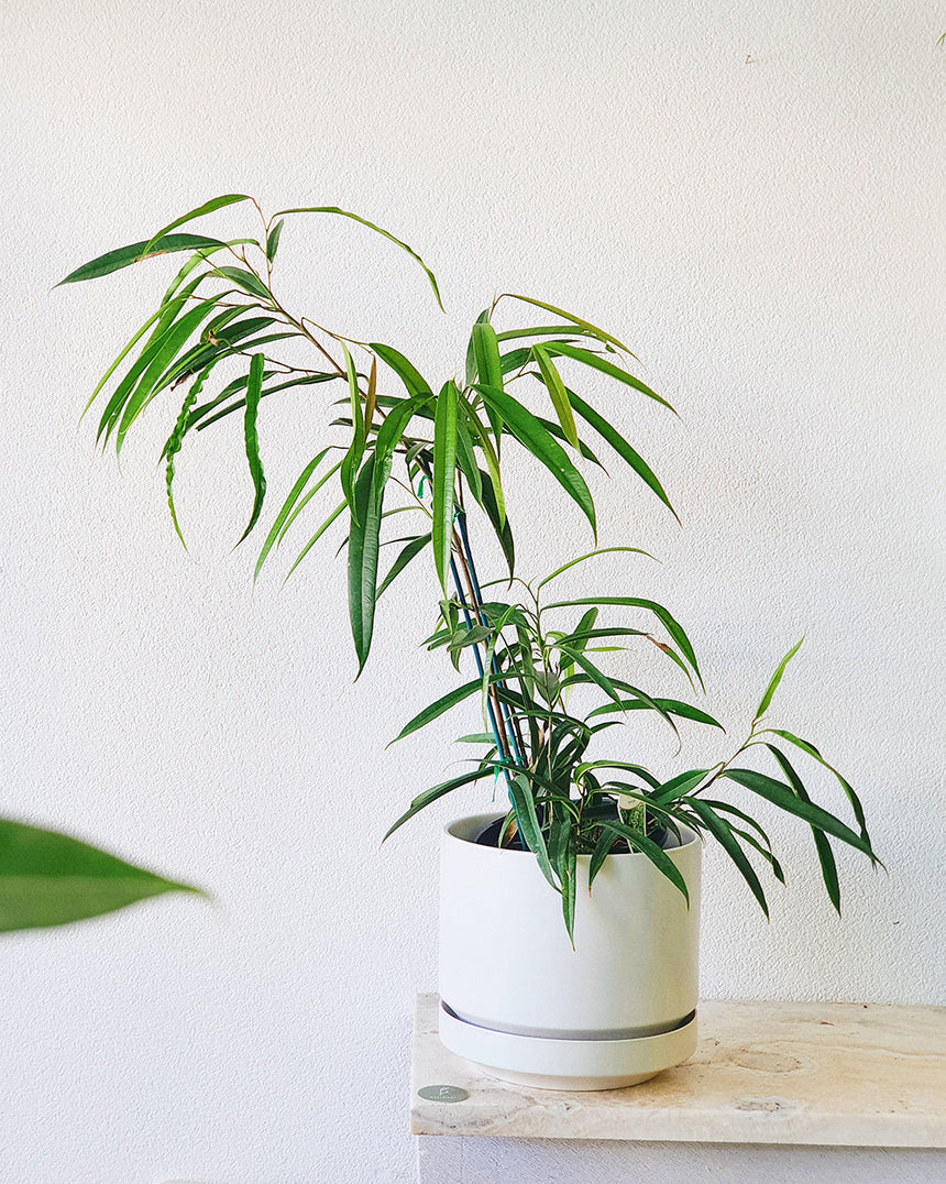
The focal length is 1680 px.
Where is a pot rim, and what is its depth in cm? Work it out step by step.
Location: (509, 851)
Endpoints: (443, 834), (701, 841)
Apparent size = sqrt((701 - 443)^2 + (841 - 834)^2) = 258 px
True size: about 21.7 cm
Distance from the camera = focal length * true size / apparent size = 1680 * 21.7 / 258 = 141.3 cm
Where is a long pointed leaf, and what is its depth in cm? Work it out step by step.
Location: (444, 478)
Endpoints: (444, 595), (447, 383)
Apparent size = sqrt((447 - 444)^2 + (595 - 383)^2) = 212 px
True size: about 14.7 cm
Distance from the camera = focal length * true size / apparent size = 1680 * 14.7 / 212 = 116.5 cm
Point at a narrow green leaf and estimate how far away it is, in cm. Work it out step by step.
Location: (365, 556)
Endpoints: (358, 671), (370, 456)
Apparent size = sqrt((370 - 358)^2 + (671 - 456)^2) = 215 px
True size: about 15.6 cm
Distance from the camera = focal length * true size / apparent size = 1680 * 15.6 / 215 = 121.9 cm
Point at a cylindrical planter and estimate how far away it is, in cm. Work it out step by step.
Location: (560, 983)
Endpoints: (442, 925), (695, 1004)
Apparent size = sqrt((695 - 442)^2 + (1004 - 925)^2) = 265 px
True size: about 21.1 cm
Distance from the camera = focal length * true size / apparent size = 1680 * 21.1 / 265 = 133.8 cm
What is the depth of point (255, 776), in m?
1.607
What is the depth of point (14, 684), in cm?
160.6
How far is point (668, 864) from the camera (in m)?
1.311
